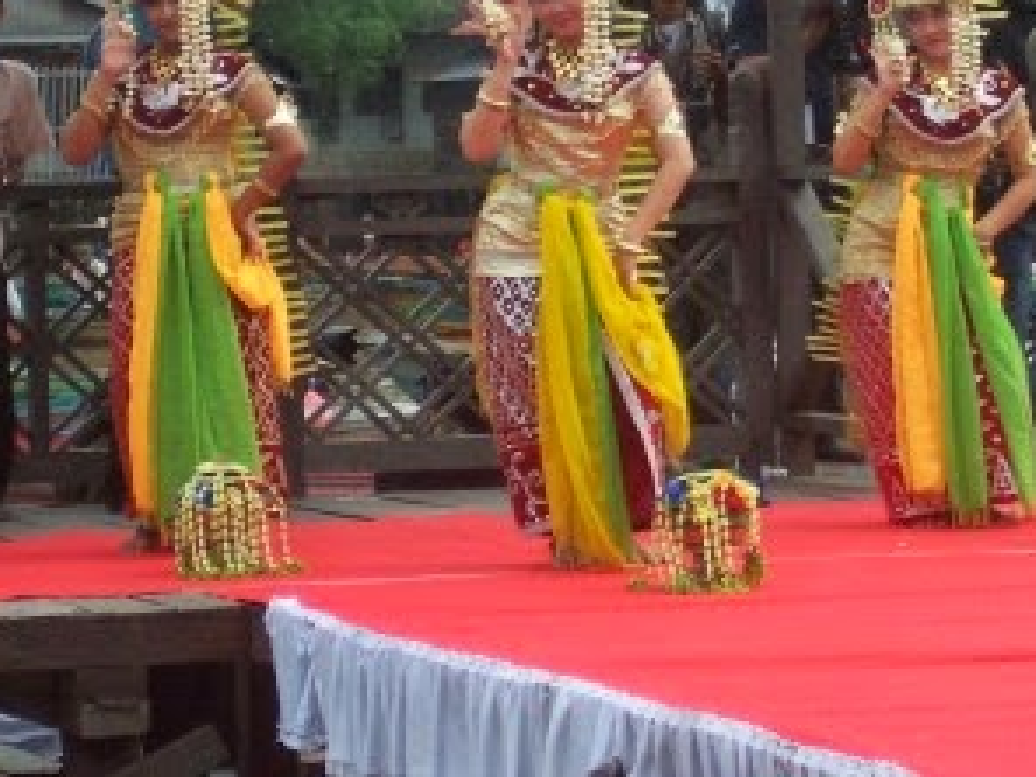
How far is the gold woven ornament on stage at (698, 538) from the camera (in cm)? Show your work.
Edges: (632, 576), (763, 576)
Actual span ~ 29.8 cm
Apparent span = 763 - 632 = 131 px
Focal length ~ 4610 px
Distance = focal length * actual span / apparent span = 4610 * 29.8 / 131 = 1048.7 cm
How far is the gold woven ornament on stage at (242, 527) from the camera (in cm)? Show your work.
Edges: (172, 524), (289, 524)
Actual span ~ 28.4 cm
Apparent span = 289 - 172 = 117 px
Distance = focal length * actual span / apparent span = 4610 * 28.4 / 117 = 1119.0 cm
